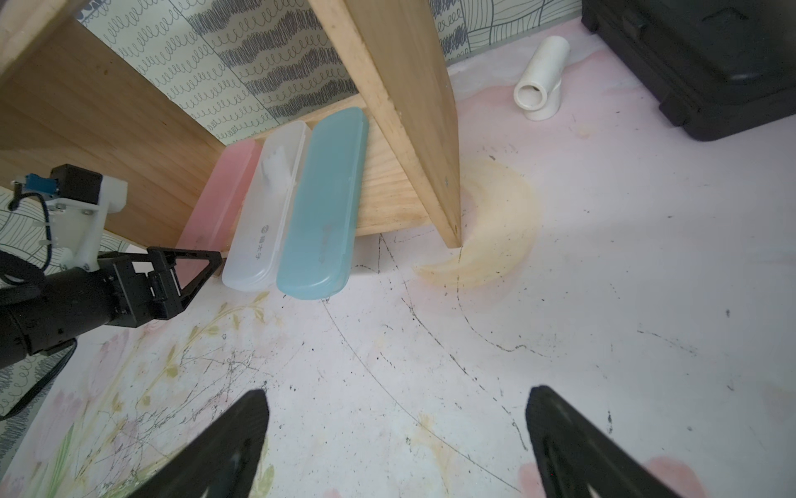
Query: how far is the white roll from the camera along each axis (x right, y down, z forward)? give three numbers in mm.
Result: (148, -146, 285)
